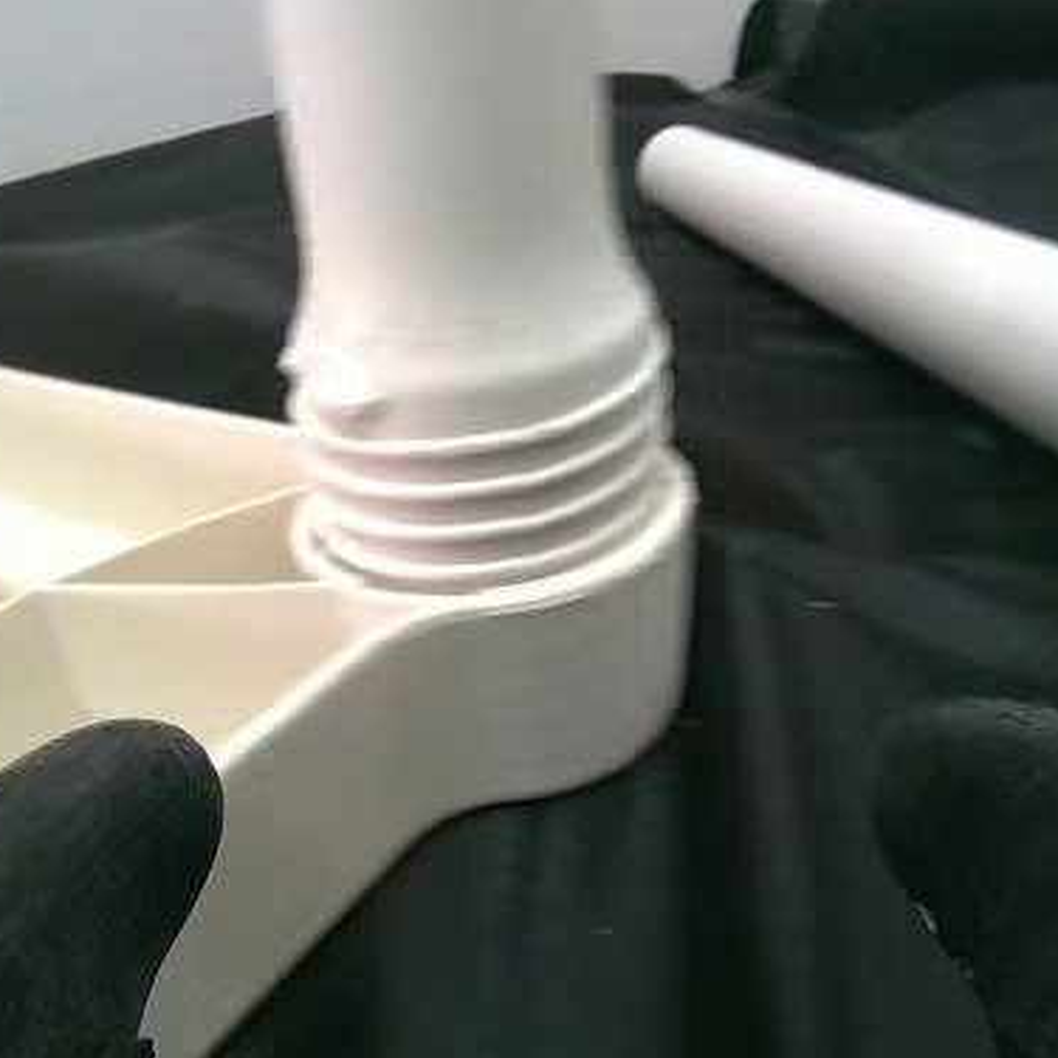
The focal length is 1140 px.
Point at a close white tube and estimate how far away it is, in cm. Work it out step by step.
Pixel: (475, 359)
Endpoints: (305, 290), (641, 276)
Apparent size = sqrt((641 - 305)**2 + (290 - 276)**2) = 336 px
Physical size ~ 4.3 cm
Depth = focal length * physical size / apparent size = 1140 * 4.3 / 336 = 14.6 cm
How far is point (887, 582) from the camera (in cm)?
20.2
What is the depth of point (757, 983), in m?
0.139
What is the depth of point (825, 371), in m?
0.279
